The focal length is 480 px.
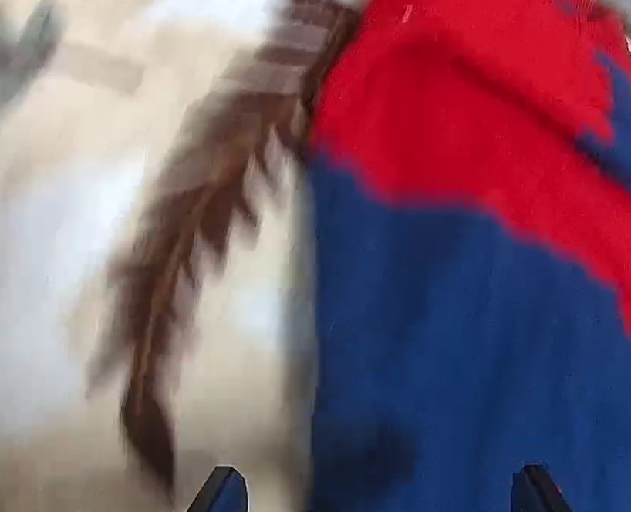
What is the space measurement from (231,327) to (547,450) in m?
0.13

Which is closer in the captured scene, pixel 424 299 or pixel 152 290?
pixel 152 290

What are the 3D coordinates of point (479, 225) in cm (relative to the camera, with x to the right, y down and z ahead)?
(6.2, -1.3, 17.4)

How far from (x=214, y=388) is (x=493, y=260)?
11.1 centimetres

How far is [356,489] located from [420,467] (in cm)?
2.3

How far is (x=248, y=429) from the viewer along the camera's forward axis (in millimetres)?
127

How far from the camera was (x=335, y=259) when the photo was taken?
0.491 feet

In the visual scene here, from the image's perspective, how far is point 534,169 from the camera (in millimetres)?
210

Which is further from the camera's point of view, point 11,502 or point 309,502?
point 309,502

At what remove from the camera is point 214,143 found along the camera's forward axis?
0.492 feet

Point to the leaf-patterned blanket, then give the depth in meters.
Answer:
(17, 192), 0.118 meters

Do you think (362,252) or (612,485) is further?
(612,485)

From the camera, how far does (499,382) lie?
0.516 feet

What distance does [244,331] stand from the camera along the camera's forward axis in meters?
0.14

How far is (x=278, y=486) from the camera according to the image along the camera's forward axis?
0.12 meters

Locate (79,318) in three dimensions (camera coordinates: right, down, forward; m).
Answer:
(-0.064, 0.014, 0.116)

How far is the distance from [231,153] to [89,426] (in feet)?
0.30

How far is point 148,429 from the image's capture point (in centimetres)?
11.5
